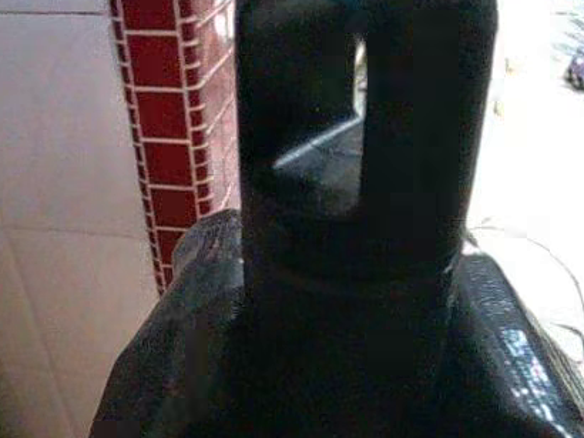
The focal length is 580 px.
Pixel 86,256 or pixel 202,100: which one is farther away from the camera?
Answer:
Pixel 86,256.
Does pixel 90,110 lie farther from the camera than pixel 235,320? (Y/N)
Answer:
Y.
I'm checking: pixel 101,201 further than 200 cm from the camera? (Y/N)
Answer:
N.
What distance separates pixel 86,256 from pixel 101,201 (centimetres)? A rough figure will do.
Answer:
9 cm.
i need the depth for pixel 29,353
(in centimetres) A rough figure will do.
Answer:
78 cm.
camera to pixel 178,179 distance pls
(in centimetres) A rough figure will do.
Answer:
57 cm.
